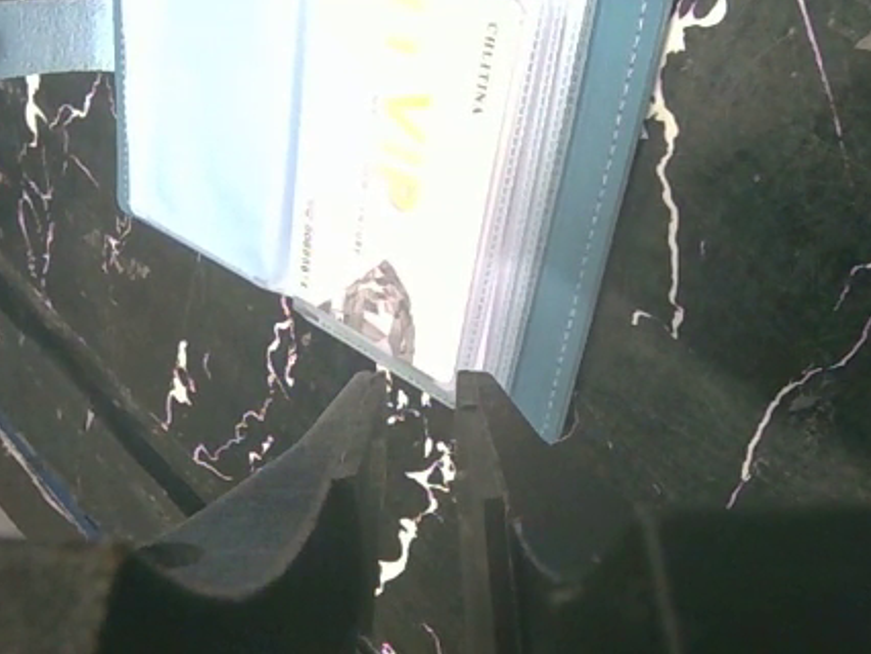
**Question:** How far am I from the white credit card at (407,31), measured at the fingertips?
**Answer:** 7.6 centimeters.

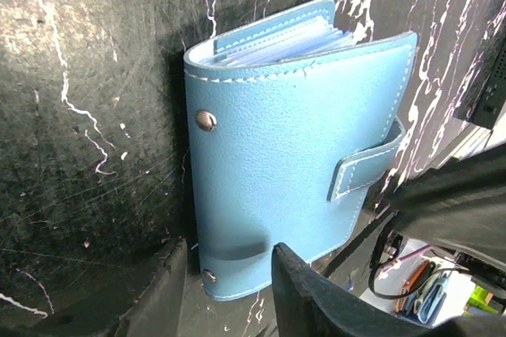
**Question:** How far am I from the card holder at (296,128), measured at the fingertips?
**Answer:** 5.5 centimeters.

